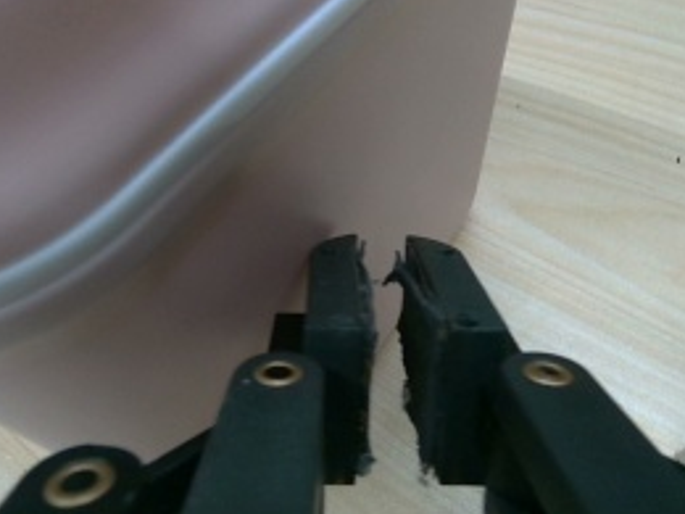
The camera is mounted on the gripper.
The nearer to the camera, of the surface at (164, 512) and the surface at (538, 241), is the surface at (164, 512).
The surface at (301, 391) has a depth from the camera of 6.6 centimetres.
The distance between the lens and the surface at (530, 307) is 18.9 centimetres.
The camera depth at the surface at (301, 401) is 6.5 centimetres.
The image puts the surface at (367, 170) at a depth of 9.5 centimetres.
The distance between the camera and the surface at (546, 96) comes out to 24.6 centimetres.
